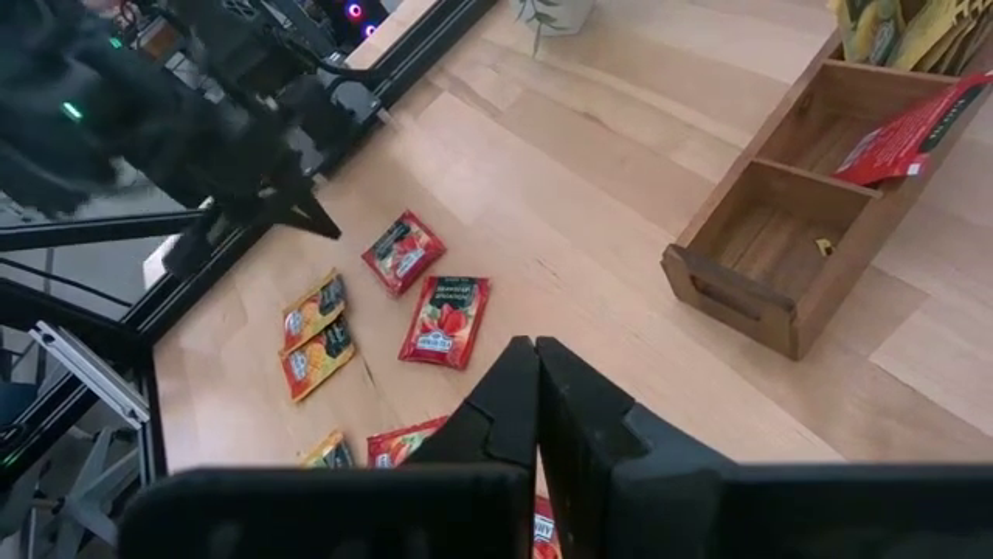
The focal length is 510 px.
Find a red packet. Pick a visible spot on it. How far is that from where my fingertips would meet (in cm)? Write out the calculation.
Where the fingertips would meet: at (544, 363), depth ≈ 10.9 cm
Red packet: at (453, 300), depth ≈ 40.9 cm
Ahead = object depth − fingertip depth = 40.9 − 10.9 = 30.0 cm
Right of the fingertips ≈ -4.4 cm
Down from the fingertips ≈ 0.0 cm
Total distance = √(ahead² + right² + down²) = √(30.0² + (-4.4)² + 0.0²) = 30.3 cm
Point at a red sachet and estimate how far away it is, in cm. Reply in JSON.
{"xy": [391, 444], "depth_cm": 37.3}
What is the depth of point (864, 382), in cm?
25.4
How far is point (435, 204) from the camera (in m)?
0.485
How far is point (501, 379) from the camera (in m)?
0.082
